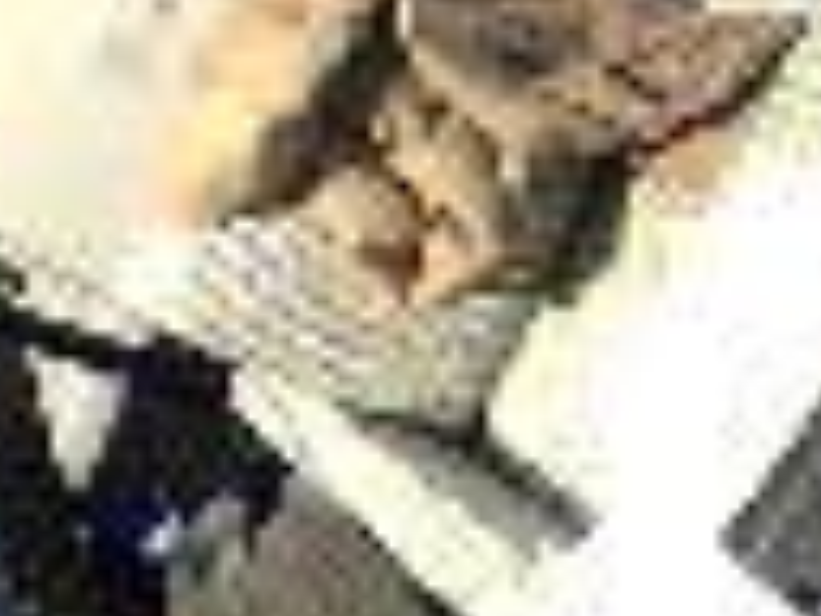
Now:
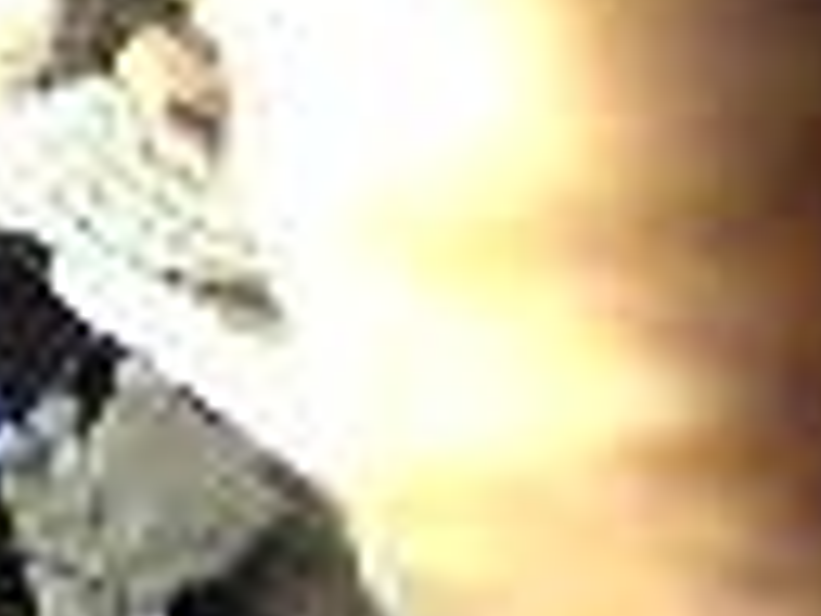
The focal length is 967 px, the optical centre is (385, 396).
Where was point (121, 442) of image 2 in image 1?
[283, 555]
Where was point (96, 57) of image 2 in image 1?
[291, 193]
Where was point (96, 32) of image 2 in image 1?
[293, 171]
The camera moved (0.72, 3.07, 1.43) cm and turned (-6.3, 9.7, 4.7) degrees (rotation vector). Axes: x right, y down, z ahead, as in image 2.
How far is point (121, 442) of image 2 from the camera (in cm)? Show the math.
In image 1: (283, 555)
Lens distortion: small
Without the rotation = (283, 555) rotated by (6.3, -9.7, -4.7) degrees = (125, 465)
Parallax in y = 465 − 442 = 23 px
Pixels from centre = 465 − 396 = 69 px
Depth = (focal length × move down − pixels from centre × move ahead) ÷ parallax = (967 × 3.07 − 69 × 1.43) ÷ 23 = (2968.69 − 98.67) ÷ 23 = 2870.02 ÷ 23 = 124.8 cm
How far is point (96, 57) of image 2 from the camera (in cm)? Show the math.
In image 1: (291, 193)
Lens distortion: too large to triangulate
Depth ≈ 78.4 cm
